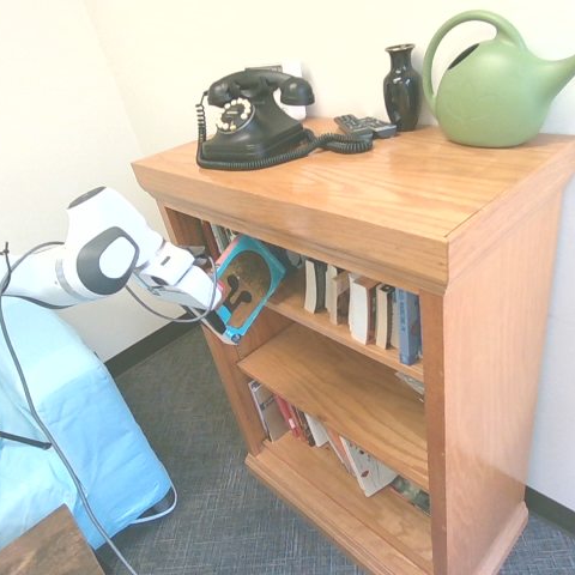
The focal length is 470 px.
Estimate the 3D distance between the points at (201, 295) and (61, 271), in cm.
20.8
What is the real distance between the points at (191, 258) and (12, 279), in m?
0.255
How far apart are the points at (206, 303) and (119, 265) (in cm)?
15.4
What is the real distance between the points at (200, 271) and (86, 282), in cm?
17.7
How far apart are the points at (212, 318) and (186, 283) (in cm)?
14.1
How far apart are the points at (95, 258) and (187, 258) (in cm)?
14.6
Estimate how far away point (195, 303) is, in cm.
82.6
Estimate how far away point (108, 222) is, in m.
0.716
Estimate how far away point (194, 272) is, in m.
0.787
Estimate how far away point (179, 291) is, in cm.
83.0
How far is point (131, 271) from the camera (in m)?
0.719
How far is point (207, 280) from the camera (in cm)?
79.7
